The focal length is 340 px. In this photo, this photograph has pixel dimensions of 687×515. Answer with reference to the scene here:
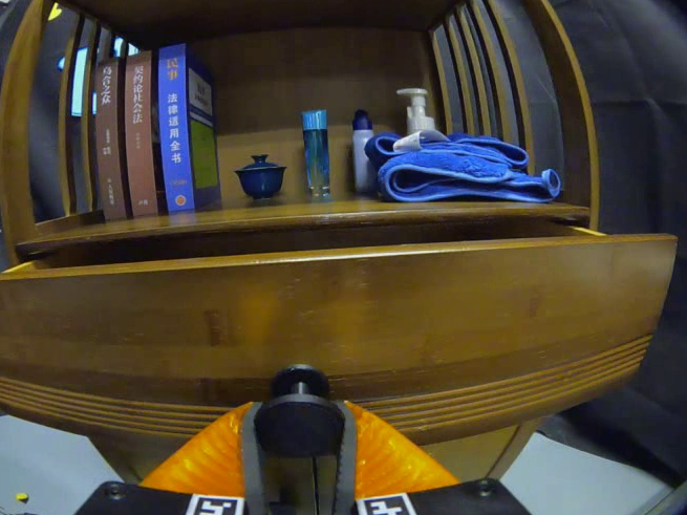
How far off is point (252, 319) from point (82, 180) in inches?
15.00

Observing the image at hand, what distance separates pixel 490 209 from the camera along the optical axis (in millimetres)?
252

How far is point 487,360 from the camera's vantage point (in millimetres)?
158

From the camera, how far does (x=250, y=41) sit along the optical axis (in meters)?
0.489

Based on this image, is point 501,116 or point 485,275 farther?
point 501,116

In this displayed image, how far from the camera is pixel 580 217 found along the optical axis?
25.8 centimetres

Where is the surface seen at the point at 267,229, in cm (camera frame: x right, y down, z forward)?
(-5.2, -2.3, 23.6)

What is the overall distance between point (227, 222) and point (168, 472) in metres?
0.186

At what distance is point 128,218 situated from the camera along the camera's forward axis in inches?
13.80

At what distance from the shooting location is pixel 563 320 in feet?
0.522

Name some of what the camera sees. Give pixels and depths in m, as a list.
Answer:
- wooden drawer (305,321): 0.142 m
- small dark blue lidded cup (260,176): 0.455 m
- blue tube (315,150): 0.472 m
- folded blue towel (463,169): 0.291 m
- pump bottle (416,111): 0.477 m
- black drawer knob (298,414): 0.116 m

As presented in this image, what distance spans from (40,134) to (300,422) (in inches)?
47.86

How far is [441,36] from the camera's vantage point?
1.604 feet

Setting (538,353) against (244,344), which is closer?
(244,344)

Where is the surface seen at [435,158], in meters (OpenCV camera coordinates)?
(0.087, -0.104, 0.298)

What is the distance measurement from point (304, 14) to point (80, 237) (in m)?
0.533

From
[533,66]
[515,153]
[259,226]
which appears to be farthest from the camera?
[533,66]

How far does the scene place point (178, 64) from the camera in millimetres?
342
